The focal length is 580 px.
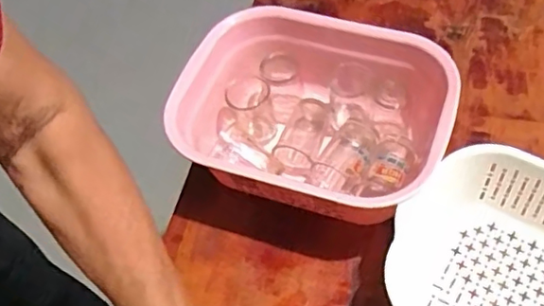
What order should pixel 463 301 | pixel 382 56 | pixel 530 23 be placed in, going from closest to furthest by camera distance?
1. pixel 463 301
2. pixel 382 56
3. pixel 530 23

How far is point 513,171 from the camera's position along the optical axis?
1.947 ft

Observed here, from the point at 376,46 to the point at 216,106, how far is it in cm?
21.0

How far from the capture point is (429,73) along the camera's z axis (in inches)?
26.19

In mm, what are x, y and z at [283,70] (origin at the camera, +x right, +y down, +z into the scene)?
(14, -100, 712)

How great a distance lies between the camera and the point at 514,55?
2.567 feet

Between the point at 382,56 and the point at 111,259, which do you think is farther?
the point at 382,56

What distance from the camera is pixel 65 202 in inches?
14.92

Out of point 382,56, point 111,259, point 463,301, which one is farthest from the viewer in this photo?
point 382,56

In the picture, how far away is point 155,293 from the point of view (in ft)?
1.246

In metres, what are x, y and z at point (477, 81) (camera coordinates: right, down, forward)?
(0.276, -0.096, 0.763)

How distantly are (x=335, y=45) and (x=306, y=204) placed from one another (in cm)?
20.5

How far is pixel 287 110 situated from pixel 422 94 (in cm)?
18.5

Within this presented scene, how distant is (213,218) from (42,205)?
0.372 metres

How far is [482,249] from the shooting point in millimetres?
628

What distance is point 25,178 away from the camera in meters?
0.383

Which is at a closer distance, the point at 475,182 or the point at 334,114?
the point at 475,182

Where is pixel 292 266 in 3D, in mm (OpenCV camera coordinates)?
(24, 126, 650)

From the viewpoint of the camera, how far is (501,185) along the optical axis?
0.614 meters

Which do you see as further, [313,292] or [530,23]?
[530,23]

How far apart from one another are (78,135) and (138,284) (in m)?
0.100

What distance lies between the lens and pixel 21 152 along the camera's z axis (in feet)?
1.238

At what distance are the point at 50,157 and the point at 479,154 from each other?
41.3 centimetres
